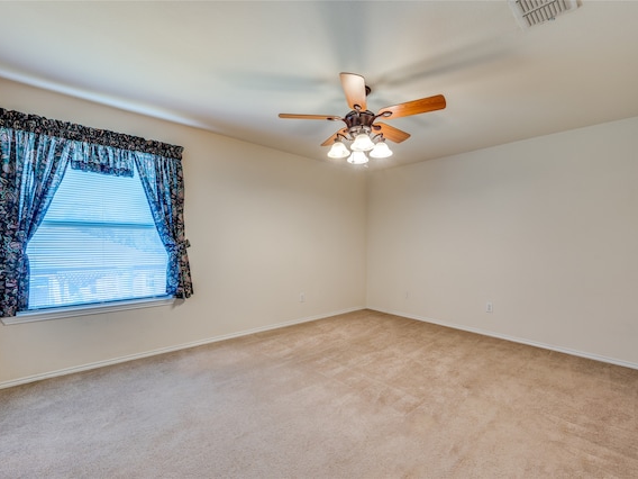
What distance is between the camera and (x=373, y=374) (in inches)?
115

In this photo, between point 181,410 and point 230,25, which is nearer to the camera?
point 230,25

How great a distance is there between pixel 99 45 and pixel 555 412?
4169 millimetres

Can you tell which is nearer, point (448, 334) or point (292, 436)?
point (292, 436)

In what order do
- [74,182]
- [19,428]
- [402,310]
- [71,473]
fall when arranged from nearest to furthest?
1. [71,473]
2. [19,428]
3. [74,182]
4. [402,310]

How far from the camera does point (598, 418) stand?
2234 millimetres

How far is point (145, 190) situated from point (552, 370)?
4489 mm

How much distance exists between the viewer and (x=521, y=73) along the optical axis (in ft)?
7.84

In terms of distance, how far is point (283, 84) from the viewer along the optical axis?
2547 millimetres

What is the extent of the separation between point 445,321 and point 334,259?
194 centimetres

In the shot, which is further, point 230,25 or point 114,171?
point 114,171

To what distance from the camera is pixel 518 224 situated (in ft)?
13.0

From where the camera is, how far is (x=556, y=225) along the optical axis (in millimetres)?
3663

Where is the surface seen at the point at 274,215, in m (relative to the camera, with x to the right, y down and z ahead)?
(-0.64, -0.35, 4.42)

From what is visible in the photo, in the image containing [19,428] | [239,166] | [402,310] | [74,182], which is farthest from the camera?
[402,310]

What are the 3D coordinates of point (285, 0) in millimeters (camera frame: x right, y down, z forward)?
(-181, -1299, 1680)

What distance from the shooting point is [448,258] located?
4.61 metres

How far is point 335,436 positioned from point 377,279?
3700 millimetres

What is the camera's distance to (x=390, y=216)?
5.35 meters

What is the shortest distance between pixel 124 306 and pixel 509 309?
453 cm

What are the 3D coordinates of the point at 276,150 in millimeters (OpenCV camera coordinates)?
(-604, -1275, 4407)

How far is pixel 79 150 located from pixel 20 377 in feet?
6.72

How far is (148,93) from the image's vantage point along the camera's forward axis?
276 centimetres
